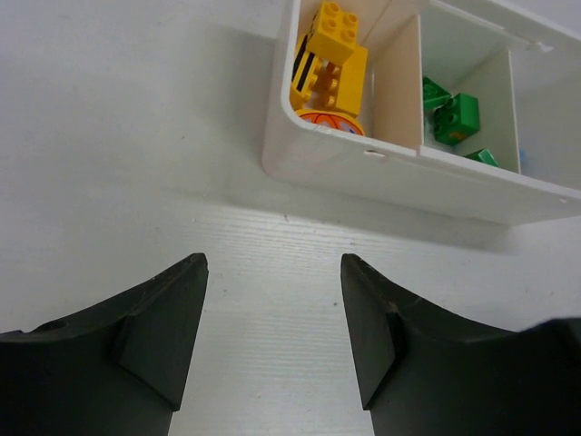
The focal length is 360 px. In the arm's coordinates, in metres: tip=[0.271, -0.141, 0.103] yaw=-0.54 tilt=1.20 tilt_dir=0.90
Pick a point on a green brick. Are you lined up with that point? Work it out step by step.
Green brick: pixel (457, 120)
Spot straight below the gripper: (237, 286)
Error right in the picture ≈ 0.172 m
Error up in the picture ≈ 0.139 m
Picture right, in the arm's axes = (cos(yaw), sin(yaw)) = (cos(-0.54), sin(-0.54)) = (0.858, -0.514)
Picture up, in the arm's axes = (-sin(yaw), cos(yaw)) = (0.514, 0.858)
Move = error right × picture right + error up × picture up = 0.172 × (0.858, -0.514) + 0.139 × (0.514, 0.858) = (0.219, 0.031) m
Target = tip + move = (0.271, -0.141) + (0.219, 0.031) = (0.490, -0.110) m
Length of the move = √(0.219² + 0.031²) = 0.221 m
Lined up (within 0.02 m)? 0.221 ≥ 0.02, so no
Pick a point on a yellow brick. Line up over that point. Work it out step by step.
Yellow brick: pixel (333, 27)
Spot straight below the gripper: (237, 286)
Error right in the picture ≈ 0.049 m
Error up in the picture ≈ 0.173 m
Picture right, in the arm's axes = (cos(yaw), sin(yaw)) = (cos(-0.54), sin(-0.54)) = (0.858, -0.514)
Picture up, in the arm's axes = (-sin(yaw), cos(yaw)) = (0.514, 0.858)
Move = error right × picture right + error up × picture up = 0.049 × (0.858, -0.514) + 0.173 × (0.514, 0.858) = (0.131, 0.123) m
Target = tip + move = (0.271, -0.141) + (0.131, 0.123) = (0.402, -0.018) m
Length of the move = √(0.131² + 0.123²) = 0.180 m
Lined up before moving (within 0.02 m)? 0.180 ≥ 0.02, so no
